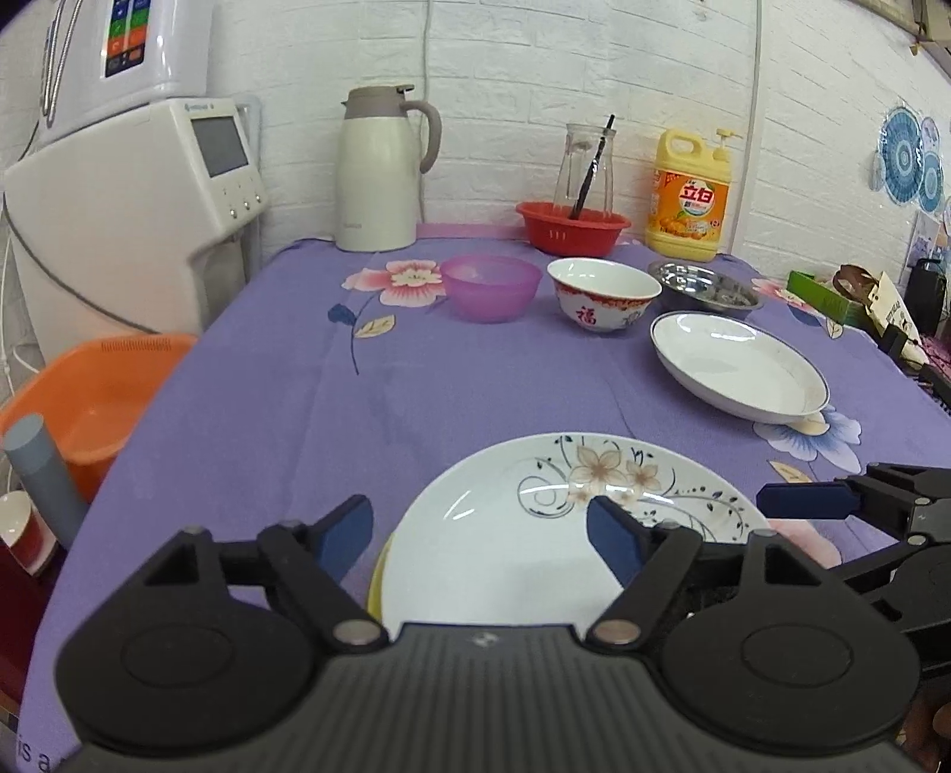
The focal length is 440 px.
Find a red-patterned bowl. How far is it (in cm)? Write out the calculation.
Location: (601, 298)
Opposite edges: (553, 284), (647, 307)
Size in pixels = sqrt((647 - 553)^2 + (307 - 284)^2) = 97 px
Real size: about 9.0 cm
Distance from the camera = focal length * real size / size in pixels = 440 * 9.0 / 97 = 40.8 cm
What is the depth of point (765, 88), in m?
0.638
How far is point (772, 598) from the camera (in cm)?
5.9
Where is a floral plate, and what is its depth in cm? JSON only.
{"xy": [571, 530], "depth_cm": 21.1}
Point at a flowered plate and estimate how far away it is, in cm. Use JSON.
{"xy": [535, 536], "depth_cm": 20.6}
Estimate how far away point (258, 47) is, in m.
0.501
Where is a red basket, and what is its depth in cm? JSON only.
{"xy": [571, 226], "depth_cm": 60.1}
